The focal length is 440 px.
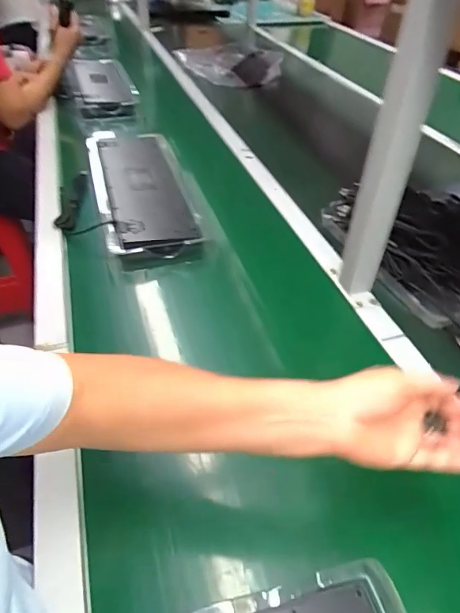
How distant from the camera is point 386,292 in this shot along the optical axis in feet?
2.251

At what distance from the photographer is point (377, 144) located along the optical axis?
0.516m

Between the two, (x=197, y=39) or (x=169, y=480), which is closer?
(x=169, y=480)

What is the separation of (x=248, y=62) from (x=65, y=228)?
1.412 metres

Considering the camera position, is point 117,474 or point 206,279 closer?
point 117,474

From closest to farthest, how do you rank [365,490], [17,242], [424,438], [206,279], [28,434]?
[28,434] < [424,438] < [365,490] < [206,279] < [17,242]

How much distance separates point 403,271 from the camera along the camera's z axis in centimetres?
68.9

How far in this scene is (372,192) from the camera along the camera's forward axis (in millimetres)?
573

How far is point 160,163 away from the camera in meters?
1.010

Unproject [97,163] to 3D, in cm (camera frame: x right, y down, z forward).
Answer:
(-31.4, -34.1, 105.1)

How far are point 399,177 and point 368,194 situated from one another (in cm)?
4.2

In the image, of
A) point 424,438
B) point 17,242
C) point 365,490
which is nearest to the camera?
point 424,438

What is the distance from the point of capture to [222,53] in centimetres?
181.9

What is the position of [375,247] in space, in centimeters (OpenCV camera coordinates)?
(20.9, -8.5, 64.0)

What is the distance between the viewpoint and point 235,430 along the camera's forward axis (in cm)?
34.5

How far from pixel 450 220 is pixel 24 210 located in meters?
1.214

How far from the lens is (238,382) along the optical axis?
14.09 inches

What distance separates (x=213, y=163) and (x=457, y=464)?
4.009ft

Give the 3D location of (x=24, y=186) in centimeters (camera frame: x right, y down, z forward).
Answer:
(-61.6, -35.8, 132.5)

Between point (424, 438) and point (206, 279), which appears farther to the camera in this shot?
point (206, 279)

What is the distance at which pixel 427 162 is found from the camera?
1106mm

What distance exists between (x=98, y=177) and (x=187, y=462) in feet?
2.571

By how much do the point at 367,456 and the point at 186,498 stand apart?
23.8 cm
